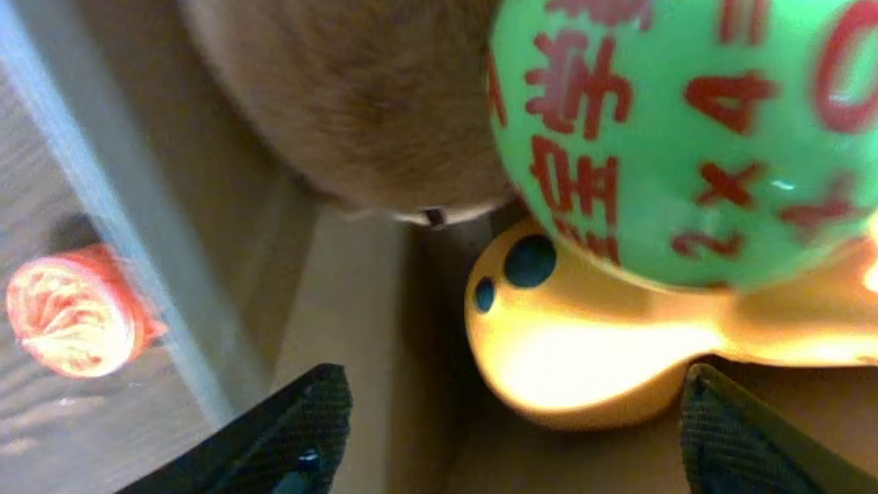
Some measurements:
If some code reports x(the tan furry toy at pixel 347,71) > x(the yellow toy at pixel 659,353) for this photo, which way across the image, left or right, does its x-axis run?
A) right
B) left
B)
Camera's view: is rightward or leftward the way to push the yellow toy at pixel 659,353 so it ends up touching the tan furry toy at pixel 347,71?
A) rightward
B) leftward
B)
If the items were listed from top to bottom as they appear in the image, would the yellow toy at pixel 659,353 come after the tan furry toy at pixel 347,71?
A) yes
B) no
A)
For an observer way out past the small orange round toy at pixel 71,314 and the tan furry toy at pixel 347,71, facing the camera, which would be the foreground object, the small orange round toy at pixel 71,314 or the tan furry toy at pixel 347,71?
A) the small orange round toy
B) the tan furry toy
A)
